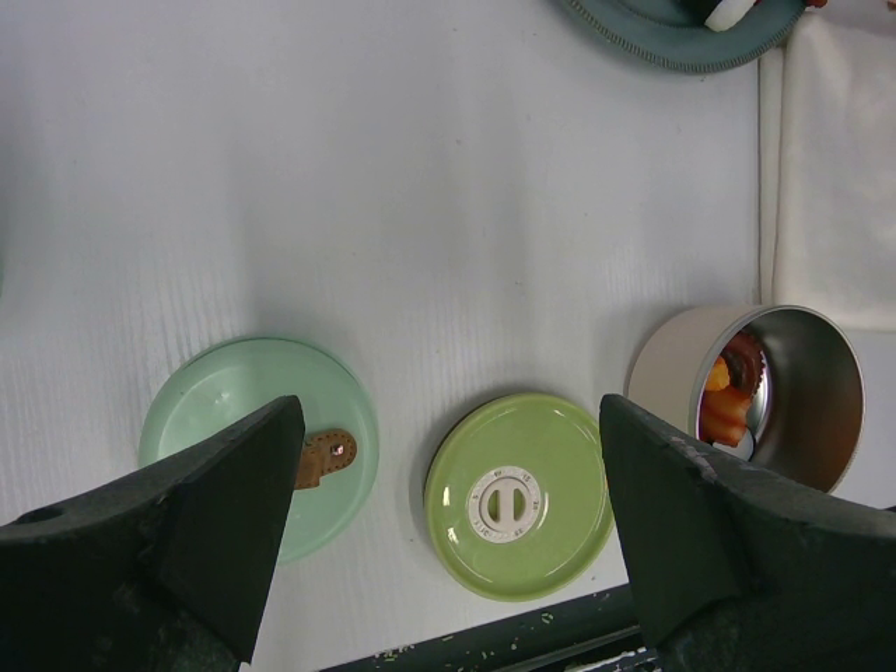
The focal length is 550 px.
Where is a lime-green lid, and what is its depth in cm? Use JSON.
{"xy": [518, 503], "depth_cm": 29.8}
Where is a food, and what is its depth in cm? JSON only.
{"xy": [735, 377], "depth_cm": 33.2}
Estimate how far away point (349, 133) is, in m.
0.27
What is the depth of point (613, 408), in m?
0.13
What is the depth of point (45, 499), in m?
0.24
